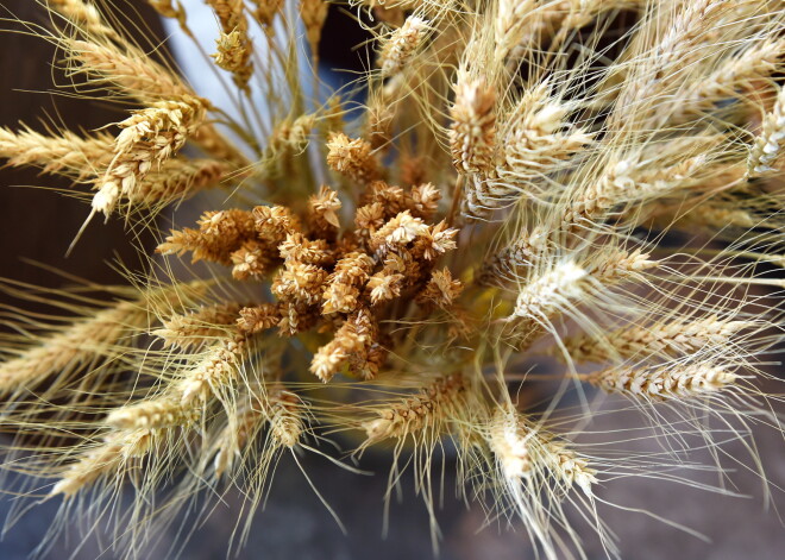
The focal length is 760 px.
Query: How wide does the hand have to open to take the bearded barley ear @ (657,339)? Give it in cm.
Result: 1.4 cm
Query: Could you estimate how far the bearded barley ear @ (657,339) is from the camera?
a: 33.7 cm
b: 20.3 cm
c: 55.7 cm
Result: a
